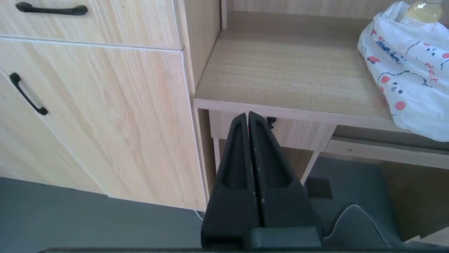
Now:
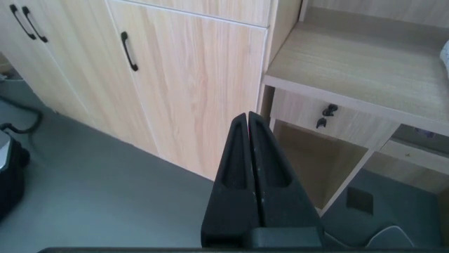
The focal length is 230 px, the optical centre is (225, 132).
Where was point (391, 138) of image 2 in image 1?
[332, 138]
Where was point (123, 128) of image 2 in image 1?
[54, 174]
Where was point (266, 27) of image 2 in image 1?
[181, 49]
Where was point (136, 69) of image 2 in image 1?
[45, 112]
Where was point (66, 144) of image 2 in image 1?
out of view
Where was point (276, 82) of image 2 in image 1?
[207, 104]
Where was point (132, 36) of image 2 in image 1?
[26, 77]
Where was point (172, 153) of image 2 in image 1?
[119, 189]
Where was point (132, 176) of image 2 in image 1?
[78, 225]
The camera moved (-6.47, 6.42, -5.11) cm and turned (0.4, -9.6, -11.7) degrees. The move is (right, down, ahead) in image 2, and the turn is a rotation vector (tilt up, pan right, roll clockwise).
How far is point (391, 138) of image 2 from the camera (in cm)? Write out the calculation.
Match in image 1: (332, 138)
Lens distortion: small
With the camera's turn undone = (332, 138) rotated by (-0.4, 9.6, 11.7) degrees = (379, 168)
Parallax in y = 168 - 138 = 30 px
Pixels from centre = 168 - 132 = 36 px
Depth = (focal length × move down - pixels from centre × move ahead) / parallax = (230 × 6.42 - 36 × (-5.11)) / 30 = (1476.6 - (-183.96)) / 30 = 1660.56 / 30 = 55.4 cm
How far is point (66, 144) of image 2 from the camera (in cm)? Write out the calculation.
Match in image 1: out of view, so can't triangulate
Depth ≈ 114.3 cm
